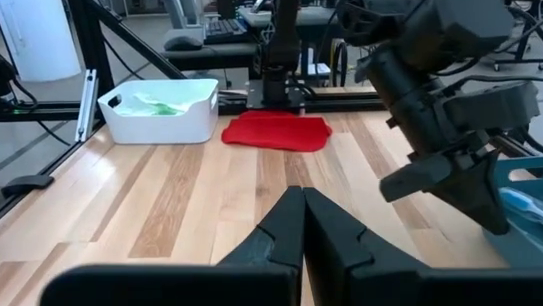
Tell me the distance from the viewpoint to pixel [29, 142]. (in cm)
248.2 cm
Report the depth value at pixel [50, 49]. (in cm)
360.7 cm
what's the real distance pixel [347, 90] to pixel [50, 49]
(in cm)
400.4 cm
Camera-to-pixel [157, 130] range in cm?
56.5 cm
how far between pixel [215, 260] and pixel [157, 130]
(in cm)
30.7 cm
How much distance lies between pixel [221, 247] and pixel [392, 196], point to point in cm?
18.6 cm
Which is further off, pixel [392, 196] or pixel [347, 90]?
pixel [347, 90]
